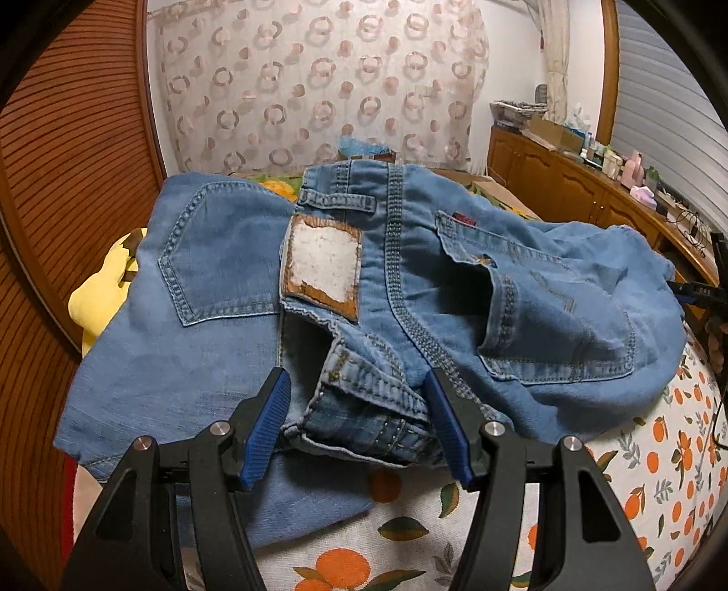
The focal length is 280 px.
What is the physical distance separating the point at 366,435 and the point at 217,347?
8.8cm

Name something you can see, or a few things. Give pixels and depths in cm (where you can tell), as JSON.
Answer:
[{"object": "yellow cloth", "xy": [105, 291]}, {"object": "orange-print sheet", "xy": [660, 455]}, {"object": "bunched waistband", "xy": [364, 409], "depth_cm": 9.3}]

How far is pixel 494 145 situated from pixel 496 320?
7.197 feet

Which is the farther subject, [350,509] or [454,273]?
[454,273]

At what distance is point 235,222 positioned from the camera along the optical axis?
0.200m

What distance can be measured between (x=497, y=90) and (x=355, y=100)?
1.057 metres

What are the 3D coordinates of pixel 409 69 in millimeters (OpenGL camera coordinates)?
(335, 1513, -1324)

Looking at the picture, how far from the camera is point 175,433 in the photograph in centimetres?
9.3

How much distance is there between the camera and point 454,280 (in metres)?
0.153

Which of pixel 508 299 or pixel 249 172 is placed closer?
pixel 508 299

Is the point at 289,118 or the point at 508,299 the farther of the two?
the point at 289,118

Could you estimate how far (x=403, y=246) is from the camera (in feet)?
0.512

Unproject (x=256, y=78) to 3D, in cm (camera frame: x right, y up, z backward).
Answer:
(-61.9, 139.6, -124.3)

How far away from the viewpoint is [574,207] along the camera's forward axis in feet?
3.735

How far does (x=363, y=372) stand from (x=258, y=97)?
191.2cm

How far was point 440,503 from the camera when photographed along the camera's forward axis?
11.3cm

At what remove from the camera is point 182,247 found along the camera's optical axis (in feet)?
0.583

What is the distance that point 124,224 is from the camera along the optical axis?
2.003 ft
